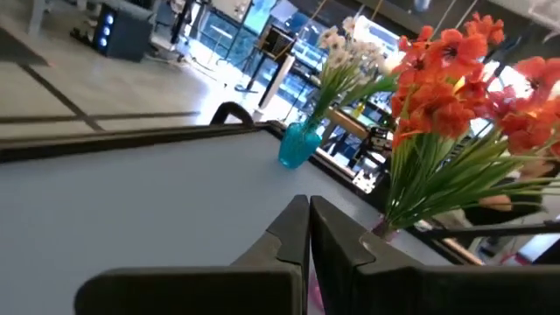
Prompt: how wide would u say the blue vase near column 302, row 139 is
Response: approximately 7.7 centimetres

